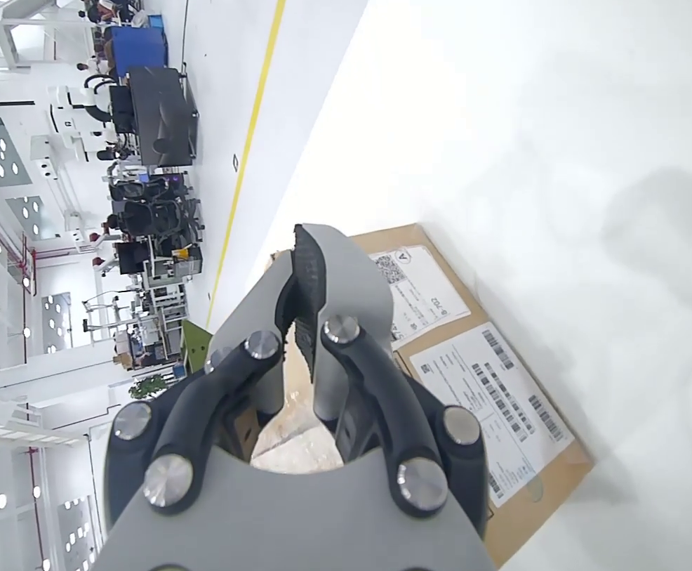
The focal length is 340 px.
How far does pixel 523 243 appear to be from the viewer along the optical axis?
0.26 meters

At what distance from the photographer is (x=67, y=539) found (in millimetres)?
5233

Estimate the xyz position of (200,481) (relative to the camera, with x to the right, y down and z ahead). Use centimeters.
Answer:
(-2.5, 3.4, 5.7)

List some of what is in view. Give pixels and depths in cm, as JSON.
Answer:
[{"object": "table", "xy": [573, 104], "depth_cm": 20.8}, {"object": "cardboard box", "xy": [481, 312], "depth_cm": 30.0}]

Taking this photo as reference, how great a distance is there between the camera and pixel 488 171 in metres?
0.27

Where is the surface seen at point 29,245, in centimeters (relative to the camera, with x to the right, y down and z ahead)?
(-633.8, -74.1, 572.4)

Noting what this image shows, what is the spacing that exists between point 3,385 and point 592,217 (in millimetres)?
6975

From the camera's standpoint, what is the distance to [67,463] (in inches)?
221.59

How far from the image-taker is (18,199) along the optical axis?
212.64 inches

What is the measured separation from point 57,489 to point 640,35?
27.728ft

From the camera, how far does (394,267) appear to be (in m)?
0.28

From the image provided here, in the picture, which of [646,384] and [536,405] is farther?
[536,405]

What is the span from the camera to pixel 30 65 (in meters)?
4.54

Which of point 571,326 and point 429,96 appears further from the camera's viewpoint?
point 429,96

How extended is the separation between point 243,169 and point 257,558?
2712mm

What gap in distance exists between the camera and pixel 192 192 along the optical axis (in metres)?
3.97

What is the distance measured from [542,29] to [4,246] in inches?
338.10

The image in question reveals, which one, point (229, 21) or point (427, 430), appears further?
point (229, 21)
